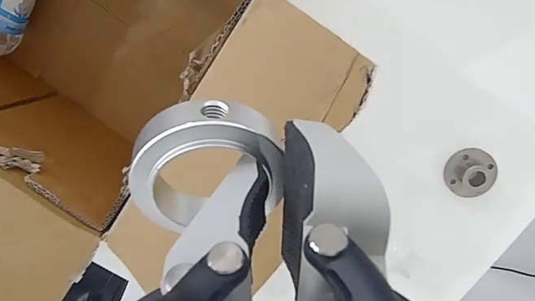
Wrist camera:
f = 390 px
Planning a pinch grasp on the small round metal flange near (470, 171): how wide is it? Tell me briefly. Somewhere near 5.7 cm.
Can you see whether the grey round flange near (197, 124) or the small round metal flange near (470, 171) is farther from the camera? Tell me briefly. The small round metal flange is further.
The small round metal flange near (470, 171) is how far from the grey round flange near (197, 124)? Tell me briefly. It's about 36.9 cm.
